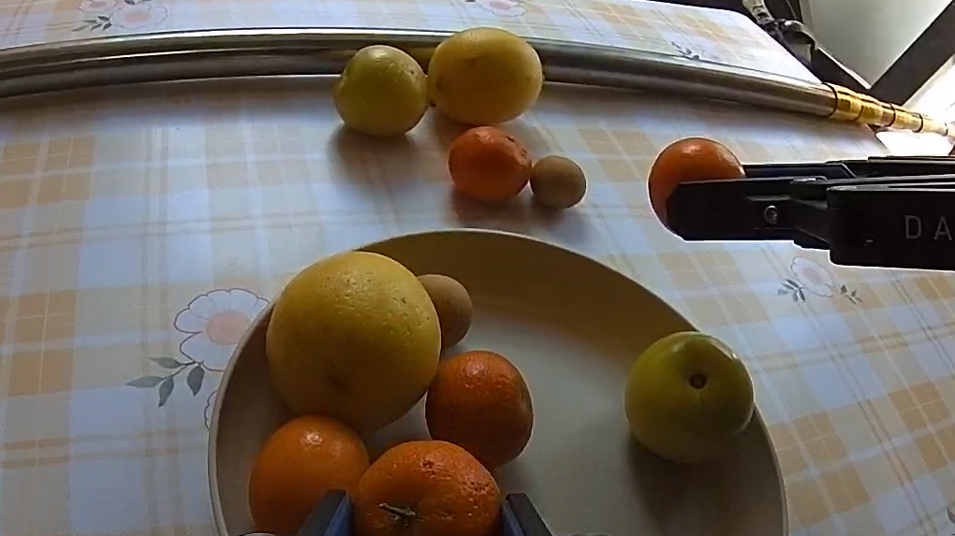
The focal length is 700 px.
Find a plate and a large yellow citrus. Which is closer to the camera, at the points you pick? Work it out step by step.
Plate: at (556, 311), depth ≈ 27.8 cm
Large yellow citrus: at (353, 328), depth ≈ 19.5 cm
Compare the depths: 19.5 < 27.8
Closer: large yellow citrus
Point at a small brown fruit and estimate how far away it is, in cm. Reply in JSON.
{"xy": [556, 181], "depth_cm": 32.2}
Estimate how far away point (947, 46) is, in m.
0.681
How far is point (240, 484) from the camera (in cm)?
19.6
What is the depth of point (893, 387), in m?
0.307
